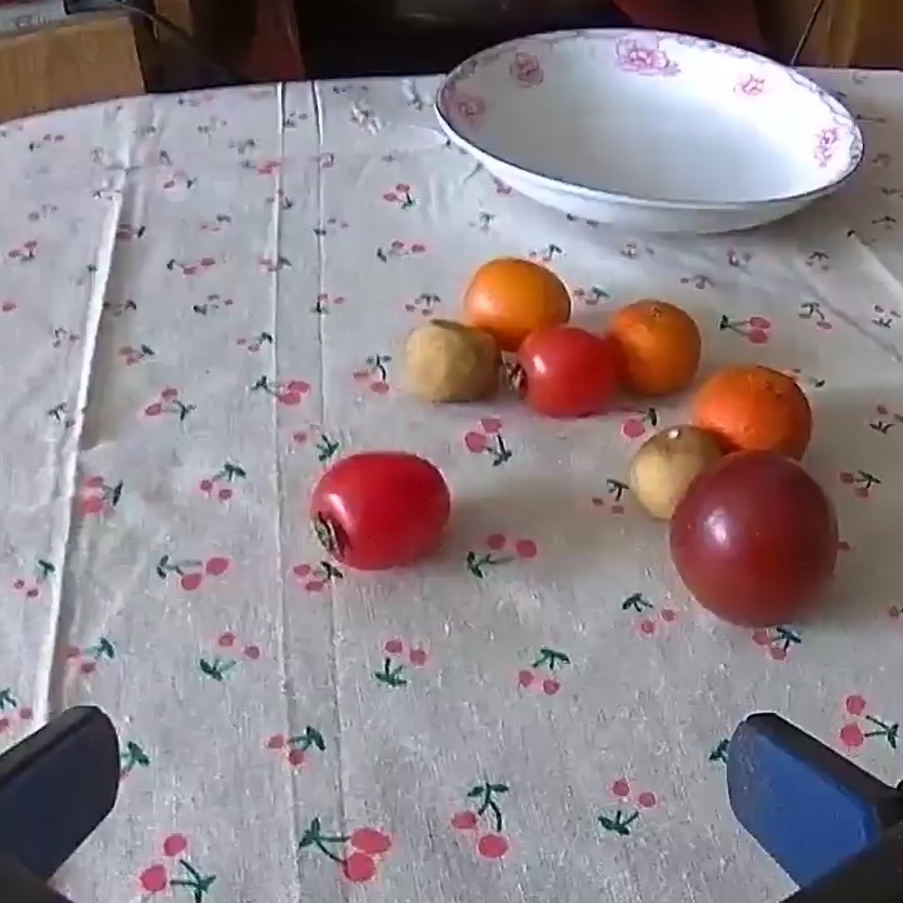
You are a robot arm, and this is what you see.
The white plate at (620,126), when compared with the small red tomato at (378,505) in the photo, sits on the right.
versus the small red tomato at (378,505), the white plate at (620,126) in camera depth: farther
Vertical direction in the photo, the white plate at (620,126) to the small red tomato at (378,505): down.
